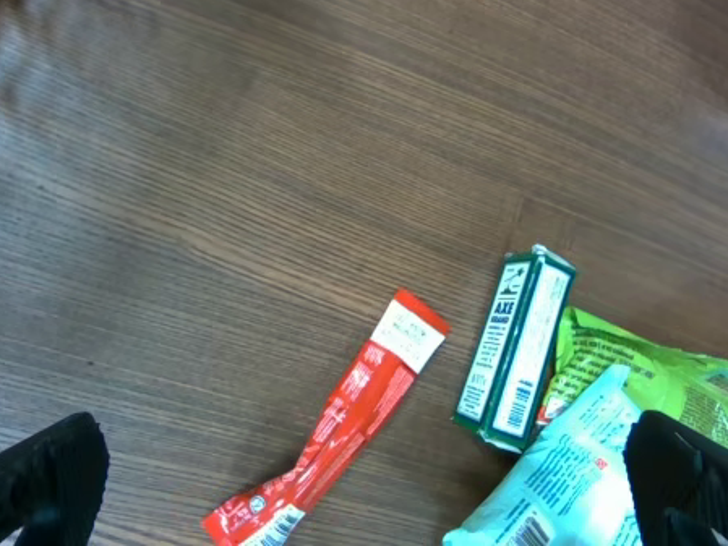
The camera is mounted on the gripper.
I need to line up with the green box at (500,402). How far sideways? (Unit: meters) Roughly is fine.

0.06 right

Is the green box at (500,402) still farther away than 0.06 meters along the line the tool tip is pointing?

Yes.

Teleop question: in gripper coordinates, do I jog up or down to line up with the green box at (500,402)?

down

